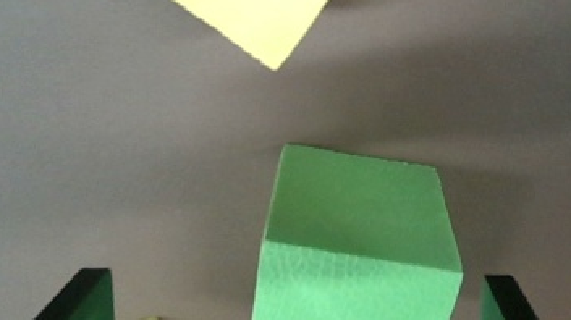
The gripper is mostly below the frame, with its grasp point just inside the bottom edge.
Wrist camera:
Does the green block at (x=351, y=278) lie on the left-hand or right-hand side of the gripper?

The green block at (x=351, y=278)? right.

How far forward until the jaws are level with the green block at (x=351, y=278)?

It's 2.3 centimetres.

